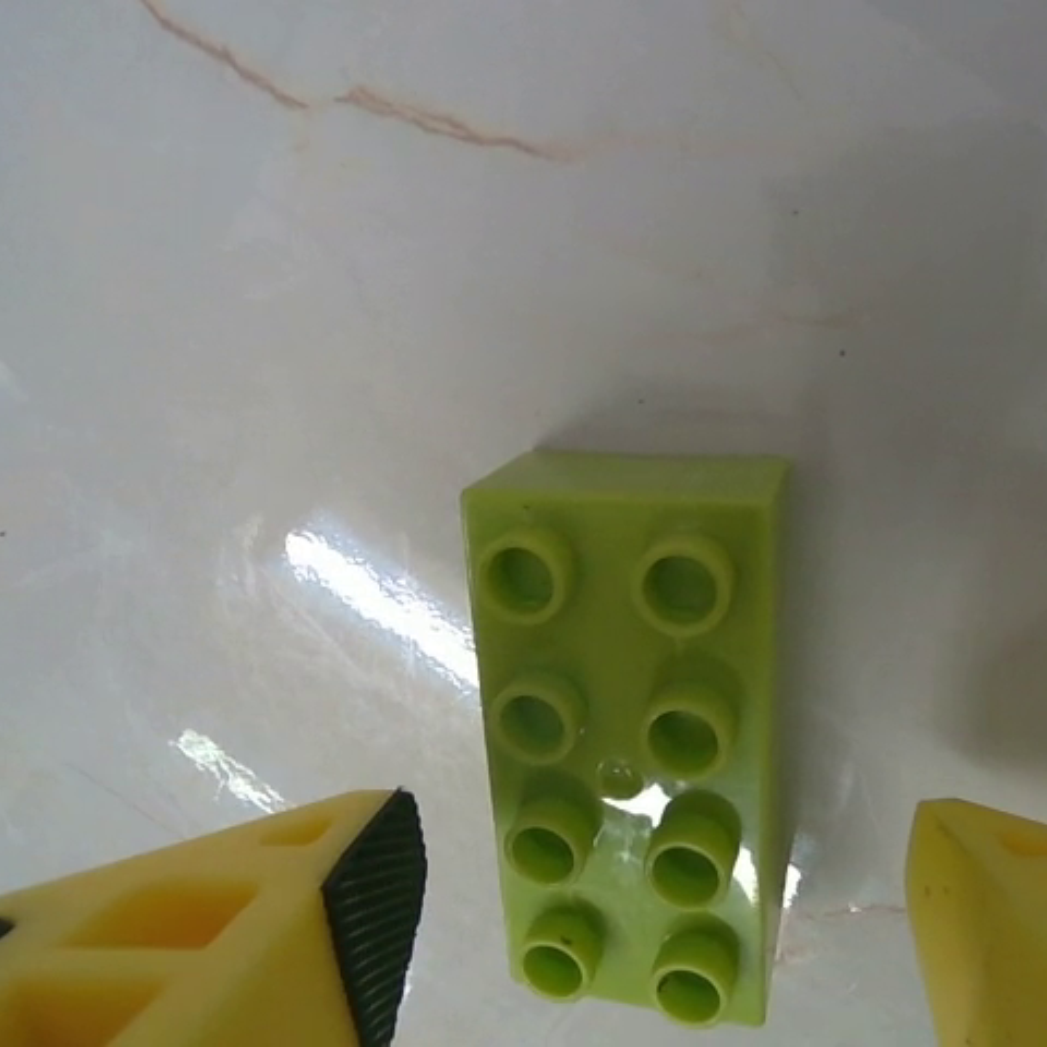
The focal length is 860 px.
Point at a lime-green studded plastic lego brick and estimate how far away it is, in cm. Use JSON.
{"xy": [622, 572], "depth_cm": 8.5}
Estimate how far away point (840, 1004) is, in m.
0.12
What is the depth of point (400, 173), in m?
0.10
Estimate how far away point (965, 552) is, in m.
0.10
